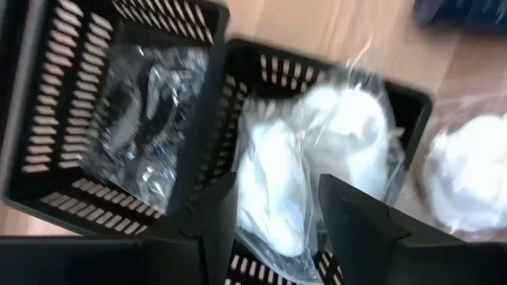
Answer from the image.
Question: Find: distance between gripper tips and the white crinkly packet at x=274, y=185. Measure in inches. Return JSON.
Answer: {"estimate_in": 0.6}

